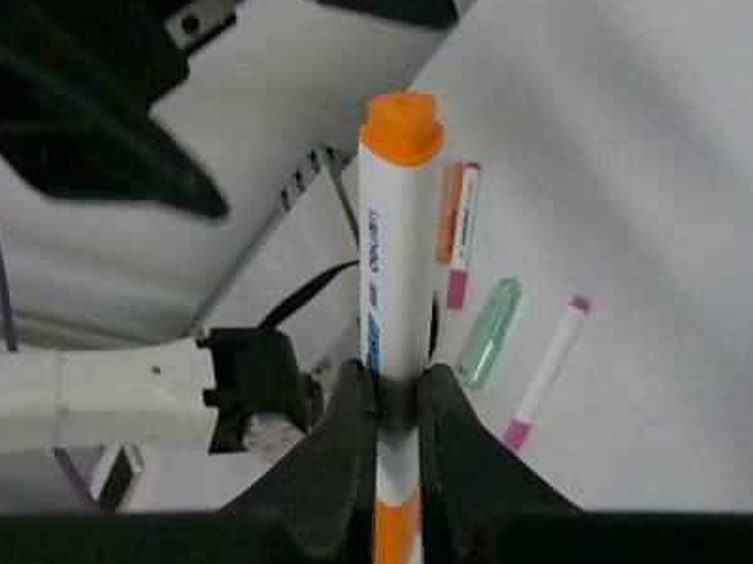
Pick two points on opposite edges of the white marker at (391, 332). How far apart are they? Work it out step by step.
Physical size ~ 1.2 cm
Endpoints: (361, 331), (429, 335)
Size in pixels = sqrt((429 - 361)**2 + (335 - 331)**2) = 68 px
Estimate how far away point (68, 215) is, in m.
0.80
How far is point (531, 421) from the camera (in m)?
0.50
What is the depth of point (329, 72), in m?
0.78
